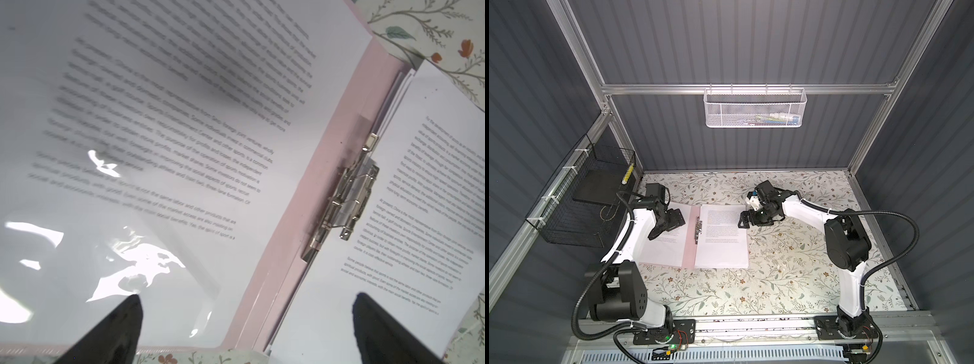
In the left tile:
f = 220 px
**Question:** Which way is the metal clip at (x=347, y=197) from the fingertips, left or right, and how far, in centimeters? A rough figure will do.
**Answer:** Right 10 cm

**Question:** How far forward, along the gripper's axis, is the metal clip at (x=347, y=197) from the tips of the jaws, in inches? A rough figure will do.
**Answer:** ~5 in

